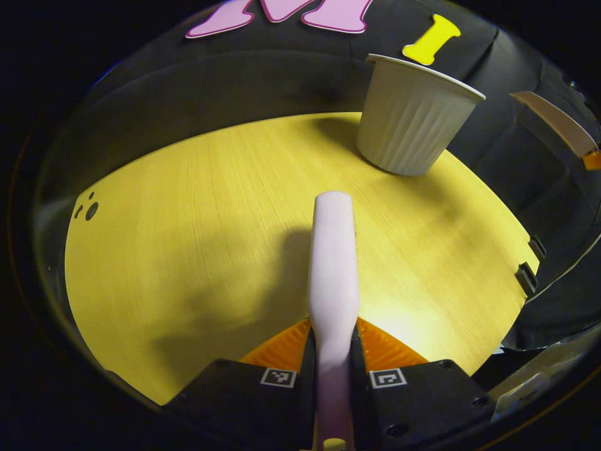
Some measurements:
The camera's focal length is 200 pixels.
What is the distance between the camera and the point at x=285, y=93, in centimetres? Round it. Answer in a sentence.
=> The z-distance from the camera to the point at x=285, y=93 is 30 cm.
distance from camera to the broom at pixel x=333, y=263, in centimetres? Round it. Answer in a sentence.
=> The range from the camera to the broom at pixel x=333, y=263 is 11 cm.
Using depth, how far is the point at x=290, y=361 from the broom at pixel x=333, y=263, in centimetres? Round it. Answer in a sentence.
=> The point at x=290, y=361 and the broom at pixel x=333, y=263 sit about 7 cm from each other.
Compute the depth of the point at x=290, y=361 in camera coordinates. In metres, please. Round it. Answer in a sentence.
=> Looking through the camera, the point at x=290, y=361 is about 0.08 m away.
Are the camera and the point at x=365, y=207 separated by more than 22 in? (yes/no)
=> No
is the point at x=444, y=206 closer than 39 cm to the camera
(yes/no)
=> Yes
